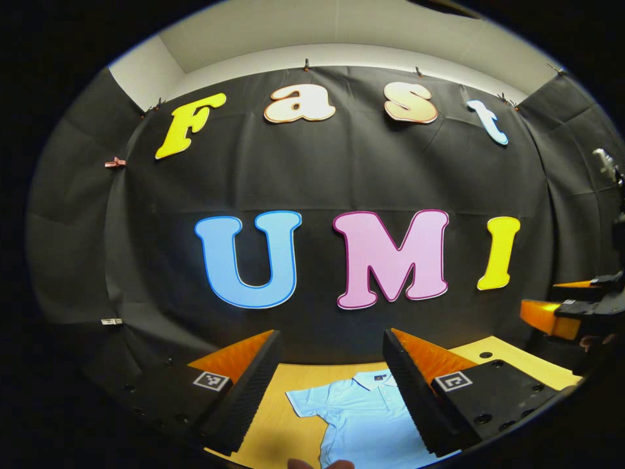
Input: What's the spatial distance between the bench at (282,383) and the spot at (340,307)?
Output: approx. 38.5 cm
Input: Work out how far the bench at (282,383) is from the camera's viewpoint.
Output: approx. 52.9 cm
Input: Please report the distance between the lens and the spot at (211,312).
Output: approx. 59.3 cm
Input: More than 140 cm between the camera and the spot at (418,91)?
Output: no
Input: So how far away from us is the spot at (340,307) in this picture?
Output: approx. 57.2 cm
